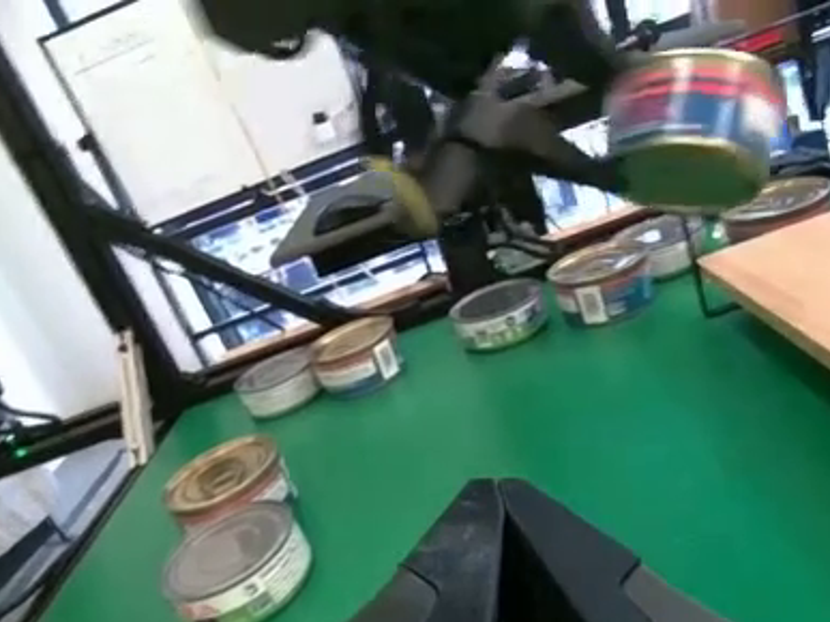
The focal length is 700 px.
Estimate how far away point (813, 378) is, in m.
0.402
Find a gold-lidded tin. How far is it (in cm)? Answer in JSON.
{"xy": [234, 475], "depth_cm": 47.0}
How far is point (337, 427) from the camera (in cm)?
57.9
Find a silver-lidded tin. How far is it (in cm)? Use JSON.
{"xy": [500, 312], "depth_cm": 60.0}
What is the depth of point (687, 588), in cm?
29.8
